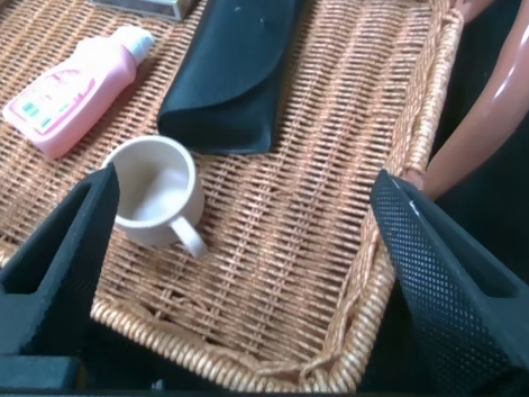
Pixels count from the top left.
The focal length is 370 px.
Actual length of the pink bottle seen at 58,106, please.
Approx. 4.5 inches
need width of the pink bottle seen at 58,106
Approx. 1.8 inches
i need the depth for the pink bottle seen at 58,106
Approx. 9.7 inches
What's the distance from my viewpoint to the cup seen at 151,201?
Approx. 8.7 inches
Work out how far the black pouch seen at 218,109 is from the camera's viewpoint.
Approx. 8.5 inches
